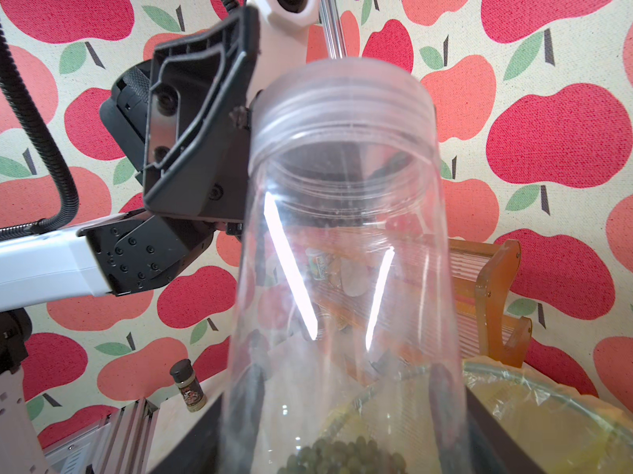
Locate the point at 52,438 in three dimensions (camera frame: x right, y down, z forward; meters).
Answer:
(-0.602, 0.434, 0.694)

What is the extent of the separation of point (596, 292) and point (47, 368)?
1.070 m

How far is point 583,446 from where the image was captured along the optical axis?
163mm

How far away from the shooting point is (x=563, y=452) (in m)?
0.171

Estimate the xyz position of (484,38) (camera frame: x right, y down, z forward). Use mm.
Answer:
(274, -301, 396)

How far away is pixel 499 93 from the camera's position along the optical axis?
0.400m

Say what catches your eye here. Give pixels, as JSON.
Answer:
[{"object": "jar", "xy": [342, 287]}]

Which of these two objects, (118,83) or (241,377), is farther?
(118,83)

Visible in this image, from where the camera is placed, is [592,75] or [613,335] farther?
[613,335]

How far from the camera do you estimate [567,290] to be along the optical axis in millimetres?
393

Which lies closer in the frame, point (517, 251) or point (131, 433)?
point (517, 251)

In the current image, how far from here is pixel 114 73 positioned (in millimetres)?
573

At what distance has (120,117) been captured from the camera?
186 mm

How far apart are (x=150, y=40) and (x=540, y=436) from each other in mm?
828

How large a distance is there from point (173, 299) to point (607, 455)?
0.777 meters

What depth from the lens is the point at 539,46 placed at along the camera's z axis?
33.6 cm

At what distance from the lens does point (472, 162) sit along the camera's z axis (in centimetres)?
47.8

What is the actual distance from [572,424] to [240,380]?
234mm
